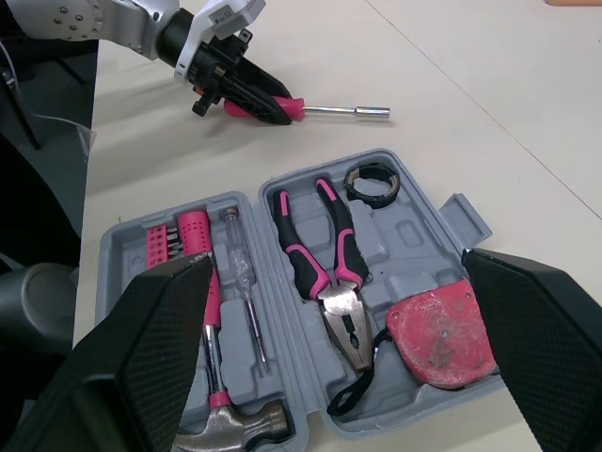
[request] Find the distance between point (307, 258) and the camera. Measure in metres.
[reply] 0.256 metres or so.
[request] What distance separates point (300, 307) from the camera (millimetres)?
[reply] Roughly 239 millimetres from the viewpoint.
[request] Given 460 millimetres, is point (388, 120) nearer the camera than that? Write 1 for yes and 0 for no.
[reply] 1
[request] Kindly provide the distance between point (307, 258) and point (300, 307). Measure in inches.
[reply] Best guess: 1.4 inches.
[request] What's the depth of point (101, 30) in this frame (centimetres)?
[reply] Approximately 33.0 centimetres.
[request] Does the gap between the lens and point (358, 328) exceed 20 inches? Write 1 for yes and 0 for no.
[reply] 0
